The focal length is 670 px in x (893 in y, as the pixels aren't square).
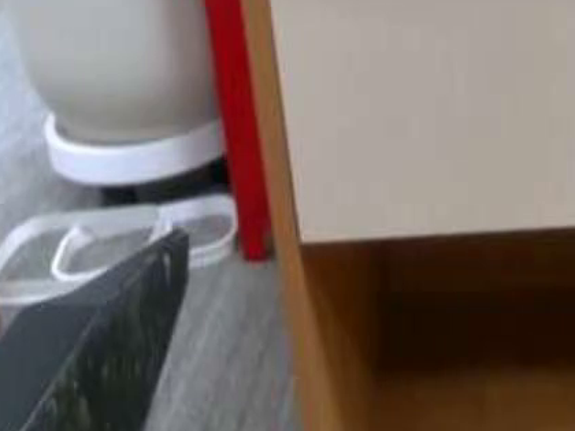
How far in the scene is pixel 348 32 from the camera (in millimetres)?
298

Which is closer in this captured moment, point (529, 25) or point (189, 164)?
point (529, 25)

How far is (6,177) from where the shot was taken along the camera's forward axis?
51.64 inches

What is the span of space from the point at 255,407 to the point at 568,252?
34.4 cm

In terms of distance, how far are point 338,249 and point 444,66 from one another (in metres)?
0.167

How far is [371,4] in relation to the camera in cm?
29.2

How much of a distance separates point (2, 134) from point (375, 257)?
3.656 feet

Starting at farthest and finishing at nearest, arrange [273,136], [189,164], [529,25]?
[189,164]
[273,136]
[529,25]

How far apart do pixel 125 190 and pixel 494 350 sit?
680 mm

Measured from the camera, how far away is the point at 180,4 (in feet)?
3.174

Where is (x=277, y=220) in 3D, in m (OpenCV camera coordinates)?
(-0.003, 0.002, 0.339)

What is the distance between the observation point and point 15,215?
3.859ft

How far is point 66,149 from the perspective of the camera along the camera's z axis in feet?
3.532

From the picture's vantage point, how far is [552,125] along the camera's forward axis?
29.2 cm

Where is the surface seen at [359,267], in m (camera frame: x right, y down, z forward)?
(0.058, 0.031, 0.527)

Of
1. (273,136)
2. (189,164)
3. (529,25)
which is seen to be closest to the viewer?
(529,25)

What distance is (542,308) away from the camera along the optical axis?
0.622 meters

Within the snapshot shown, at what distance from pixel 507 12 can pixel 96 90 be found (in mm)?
813

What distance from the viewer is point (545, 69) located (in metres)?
0.284

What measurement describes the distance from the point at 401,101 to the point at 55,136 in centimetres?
89.3

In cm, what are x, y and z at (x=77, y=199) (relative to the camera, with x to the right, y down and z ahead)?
(-33.5, -2.0, 117.7)
